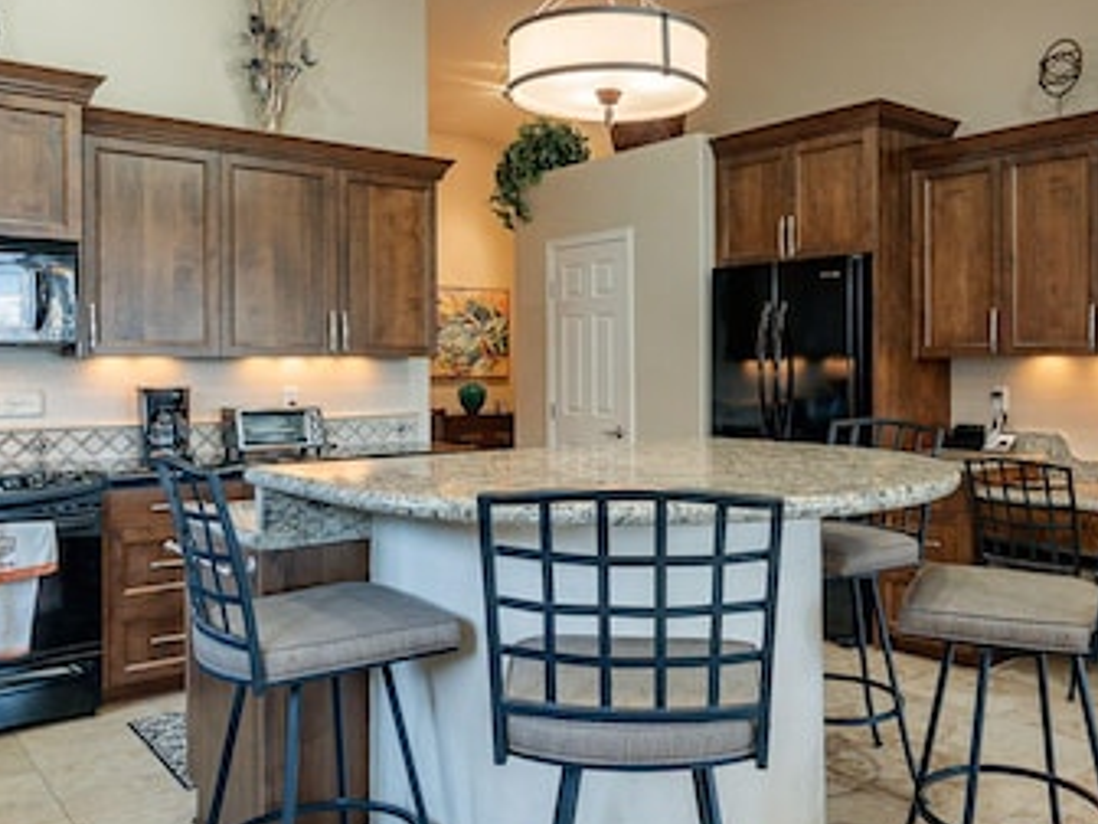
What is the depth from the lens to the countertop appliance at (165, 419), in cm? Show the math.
Opposite edges: (165, 387), (165, 458)
Real size parallel to the image plane ≈ 30.0 cm
Apparent size = 458 − 387 = 71 px
Focal length ≈ 1090 px
Distance = focal length × real size ÷ apparent size = 1090 × 30.0 ÷ 71 = 460.6 cm
